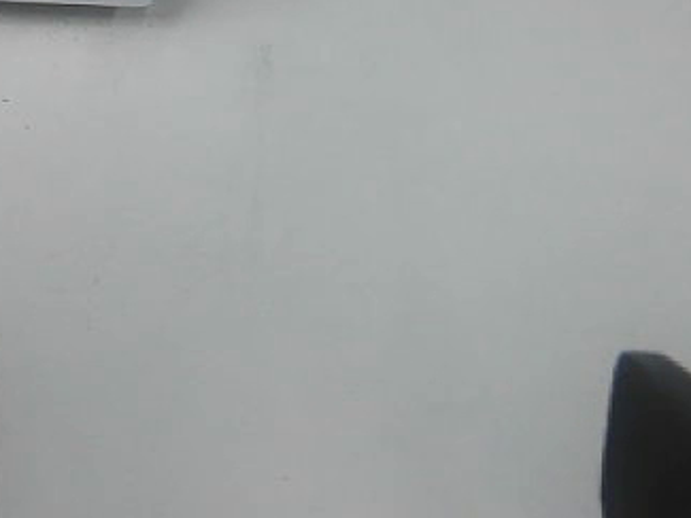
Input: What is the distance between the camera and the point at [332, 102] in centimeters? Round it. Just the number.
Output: 48
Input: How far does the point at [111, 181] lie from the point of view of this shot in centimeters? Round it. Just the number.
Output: 45
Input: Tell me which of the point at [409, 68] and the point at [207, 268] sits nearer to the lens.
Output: point at [207, 268]
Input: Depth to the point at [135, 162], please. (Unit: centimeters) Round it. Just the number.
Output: 45
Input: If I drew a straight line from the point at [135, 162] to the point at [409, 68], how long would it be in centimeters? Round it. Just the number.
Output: 14
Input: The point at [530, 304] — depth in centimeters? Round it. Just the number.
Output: 42
